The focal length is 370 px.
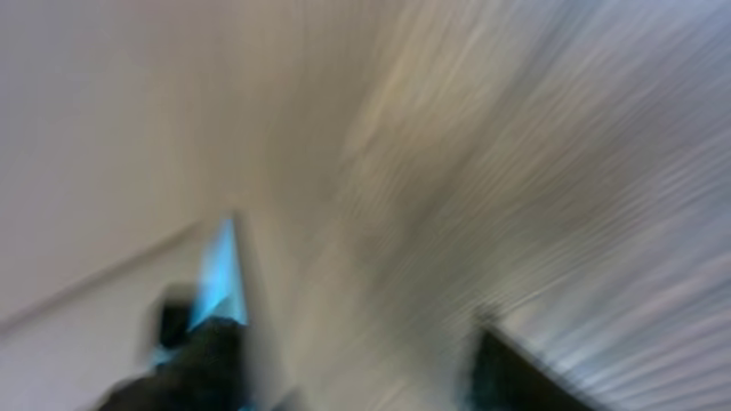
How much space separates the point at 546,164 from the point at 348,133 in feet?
0.448

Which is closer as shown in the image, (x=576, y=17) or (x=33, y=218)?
(x=576, y=17)

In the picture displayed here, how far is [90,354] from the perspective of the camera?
0.766 m

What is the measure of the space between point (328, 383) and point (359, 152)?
482 millimetres

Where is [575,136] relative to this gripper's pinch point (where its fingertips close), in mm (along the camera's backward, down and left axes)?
(-66, -64, -93)

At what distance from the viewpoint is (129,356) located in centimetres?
78.2

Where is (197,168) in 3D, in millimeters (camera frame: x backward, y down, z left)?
(-550, -53, 246)

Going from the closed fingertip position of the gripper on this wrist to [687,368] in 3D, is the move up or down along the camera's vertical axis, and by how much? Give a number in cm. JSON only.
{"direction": "down", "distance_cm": 4.4}

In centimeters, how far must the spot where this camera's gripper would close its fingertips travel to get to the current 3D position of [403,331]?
27.3

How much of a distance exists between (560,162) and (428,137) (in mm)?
73

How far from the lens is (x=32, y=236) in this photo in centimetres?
59.6

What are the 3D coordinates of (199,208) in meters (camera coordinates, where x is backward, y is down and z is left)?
(-0.646, 0.008, 0.284)

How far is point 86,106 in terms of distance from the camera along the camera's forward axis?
1.669 feet

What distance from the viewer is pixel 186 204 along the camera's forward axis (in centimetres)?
69.8

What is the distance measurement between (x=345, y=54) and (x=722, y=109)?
0.595 ft

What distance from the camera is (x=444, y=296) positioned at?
0.919 feet

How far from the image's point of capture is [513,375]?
7.3 cm

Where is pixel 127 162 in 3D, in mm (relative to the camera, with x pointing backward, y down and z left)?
(-622, -70, 397)

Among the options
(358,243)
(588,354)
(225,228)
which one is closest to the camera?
(588,354)

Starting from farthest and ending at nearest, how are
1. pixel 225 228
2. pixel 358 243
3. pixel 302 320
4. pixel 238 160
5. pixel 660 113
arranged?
pixel 225 228
pixel 302 320
pixel 238 160
pixel 358 243
pixel 660 113

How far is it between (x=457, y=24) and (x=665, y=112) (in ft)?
0.303

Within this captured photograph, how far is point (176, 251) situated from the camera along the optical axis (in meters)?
0.921

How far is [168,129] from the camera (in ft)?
1.825

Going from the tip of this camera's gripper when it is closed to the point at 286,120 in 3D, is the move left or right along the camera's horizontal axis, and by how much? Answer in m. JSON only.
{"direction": "left", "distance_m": 0.065}

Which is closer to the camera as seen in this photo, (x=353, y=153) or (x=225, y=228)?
(x=353, y=153)

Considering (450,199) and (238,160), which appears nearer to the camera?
(450,199)

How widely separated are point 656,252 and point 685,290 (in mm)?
21
